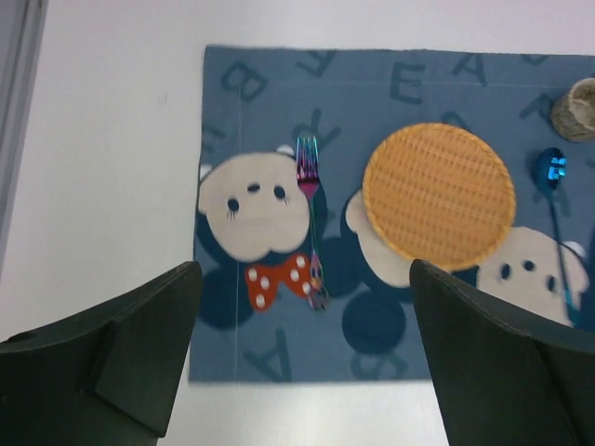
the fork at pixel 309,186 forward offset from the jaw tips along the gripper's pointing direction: 233 mm.
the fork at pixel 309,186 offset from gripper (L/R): Right: 5 mm.
